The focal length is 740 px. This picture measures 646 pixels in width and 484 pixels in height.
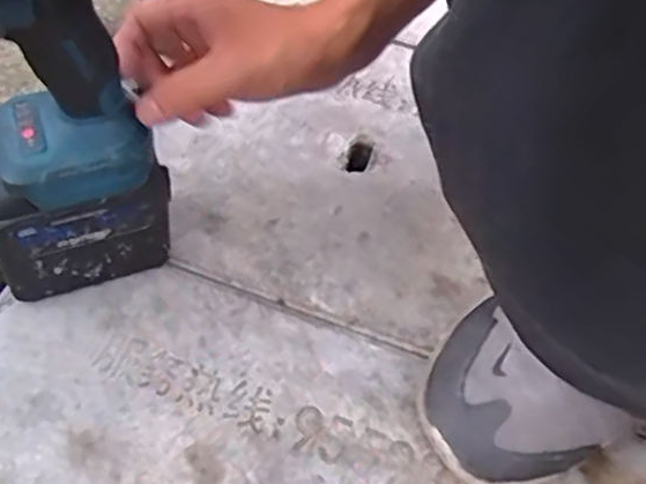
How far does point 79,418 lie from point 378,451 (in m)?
0.179

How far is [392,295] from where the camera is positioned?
517 mm

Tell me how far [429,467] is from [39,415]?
233 mm

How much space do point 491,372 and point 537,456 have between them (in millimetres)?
48

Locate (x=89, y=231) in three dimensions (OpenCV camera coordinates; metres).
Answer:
(-0.145, -0.007, 0.445)

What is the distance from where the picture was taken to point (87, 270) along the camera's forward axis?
473mm

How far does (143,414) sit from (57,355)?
71 millimetres

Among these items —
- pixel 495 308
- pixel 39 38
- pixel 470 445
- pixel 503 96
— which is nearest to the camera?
pixel 503 96

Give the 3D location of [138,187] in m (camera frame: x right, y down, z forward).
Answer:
(-0.113, -0.033, 0.436)

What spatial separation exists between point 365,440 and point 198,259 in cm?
16.6

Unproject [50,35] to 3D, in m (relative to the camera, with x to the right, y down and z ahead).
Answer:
(-0.137, -0.104, 0.351)

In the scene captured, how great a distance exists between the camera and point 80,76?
0.381m

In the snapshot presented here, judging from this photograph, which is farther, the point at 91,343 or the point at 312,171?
the point at 312,171

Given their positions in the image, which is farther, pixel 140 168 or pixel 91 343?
pixel 91 343

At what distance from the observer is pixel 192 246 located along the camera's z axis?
523 mm

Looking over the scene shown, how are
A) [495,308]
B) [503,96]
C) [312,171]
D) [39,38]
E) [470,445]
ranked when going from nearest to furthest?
[503,96] → [39,38] → [470,445] → [495,308] → [312,171]

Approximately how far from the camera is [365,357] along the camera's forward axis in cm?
48.7

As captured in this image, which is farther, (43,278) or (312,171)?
(312,171)

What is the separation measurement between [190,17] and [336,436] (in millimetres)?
259

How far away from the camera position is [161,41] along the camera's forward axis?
42.4cm

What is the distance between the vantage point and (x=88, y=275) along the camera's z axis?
1.565ft

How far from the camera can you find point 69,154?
40.0 cm

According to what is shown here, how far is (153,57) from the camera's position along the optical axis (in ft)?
1.396
